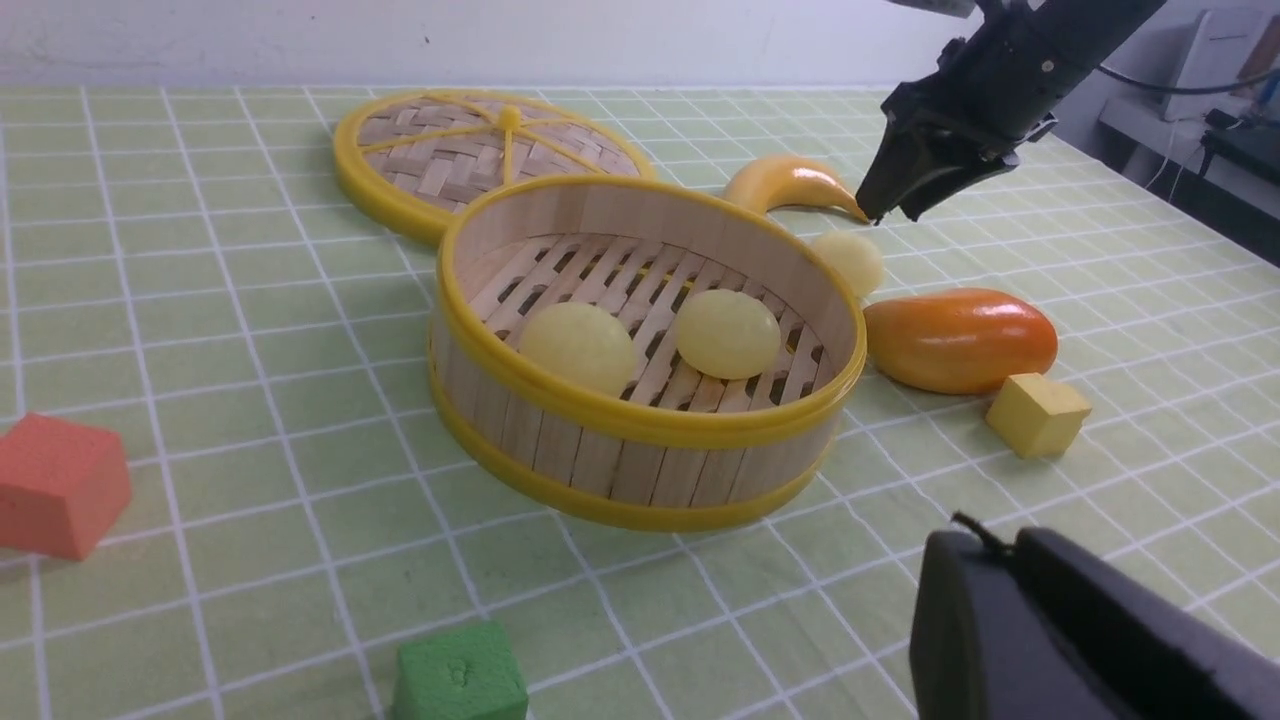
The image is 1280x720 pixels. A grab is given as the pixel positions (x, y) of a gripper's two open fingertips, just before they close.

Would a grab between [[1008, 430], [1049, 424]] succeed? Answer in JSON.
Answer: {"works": false, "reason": "too_narrow"}

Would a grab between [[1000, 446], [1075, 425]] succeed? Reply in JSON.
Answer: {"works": true}

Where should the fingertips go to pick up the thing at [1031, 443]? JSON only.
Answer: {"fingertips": [[987, 392], [1074, 465]]}

